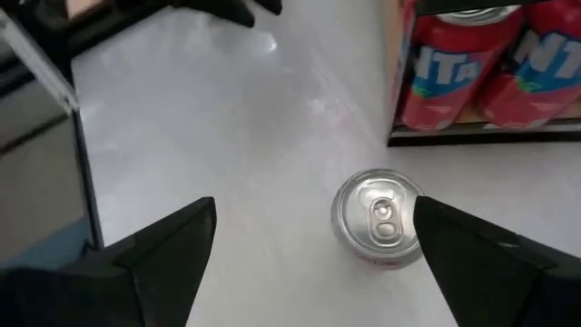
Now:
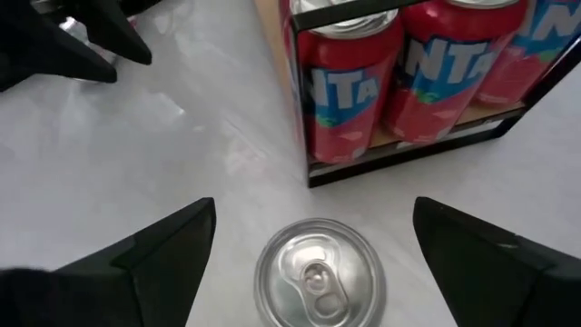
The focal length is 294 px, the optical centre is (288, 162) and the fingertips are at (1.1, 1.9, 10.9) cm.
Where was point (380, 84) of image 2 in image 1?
[482, 69]
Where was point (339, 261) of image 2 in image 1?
[403, 202]
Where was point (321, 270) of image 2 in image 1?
[388, 205]
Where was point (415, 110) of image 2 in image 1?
[512, 96]
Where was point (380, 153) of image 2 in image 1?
[465, 130]
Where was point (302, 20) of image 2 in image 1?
[428, 5]
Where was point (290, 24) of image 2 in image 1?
[413, 6]
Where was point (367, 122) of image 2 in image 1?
[459, 99]
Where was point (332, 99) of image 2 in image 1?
[432, 74]
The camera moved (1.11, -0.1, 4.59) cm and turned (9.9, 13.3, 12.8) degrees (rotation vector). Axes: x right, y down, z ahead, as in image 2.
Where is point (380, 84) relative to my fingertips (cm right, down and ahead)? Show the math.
Same point in image 1: (482, 69)
Lens distortion: small, but the shift is too small to rely on once the turn is undone
Estimated depth ≈ 16.6 cm
Right of the camera = (x - centre x) · depth / focal length = (380 - 288) · 16.6 / 294 = 5.2 cm
Down from the camera = (y - centre y) · depth / focal length = (84 - 162) · 16.6 / 294 = -4.4 cm
From the fingertips = (right, down, depth) - fingertips = (5.2, -4.4, 16.6) - (1.1, 1.9, 10.9) = (4.1, -6.3, 5.7) cm
Would closing now pinch that exact spot? no
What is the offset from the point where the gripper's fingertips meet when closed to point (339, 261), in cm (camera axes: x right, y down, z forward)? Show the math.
Same point in image 1: (403, 202)
Lens distortion: small
Without the rotation = (403, 202) rotated by (-9.9, -13.3, -12.8) degrees = (344, 232)
Shift in y = 232 - 261 = -29 px
Pixels from centre = 232 - 162 = 70 px
Depth = (focal length · move down - pixels from centre · move ahead) / shift = (294 · (-0.1) - 70 · 4.59) / (-29) = (-29.4 - 321.3) / (-29) = -350.7 / (-29) = 12.1 cm
Right of the camera = (x - centre x) · depth / focal length = (339 - 288) · 12.1 / 294 = 2.1 cm
Down from the camera = (y - centre y) · depth / focal length = (261 - 162) · 12.1 / 294 = 4.1 cm
From the fingertips = (right, down, depth) - fingertips = (2.1, 4.1, 12.1) - (1.1, 1.9, 10.9) = (1.0, 2.2, 1.2) cm
Would closing now pinch that exact spot? no
